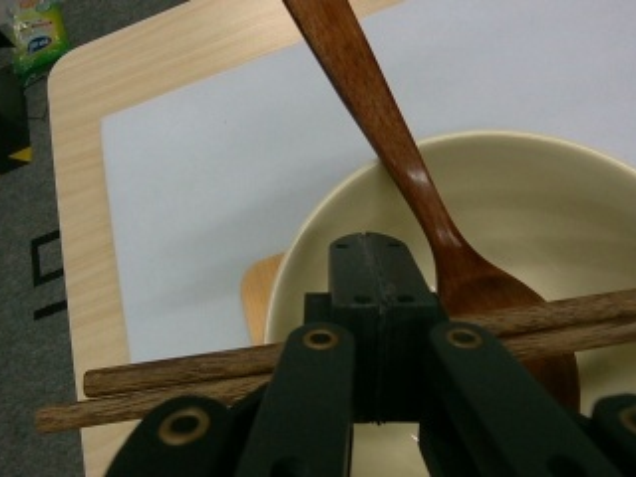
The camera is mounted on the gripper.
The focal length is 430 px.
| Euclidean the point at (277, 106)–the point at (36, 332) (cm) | 97 |
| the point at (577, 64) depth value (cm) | 20 |
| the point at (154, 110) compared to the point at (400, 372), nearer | point at (400, 372) |
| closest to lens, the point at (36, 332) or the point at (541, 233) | point at (541, 233) |
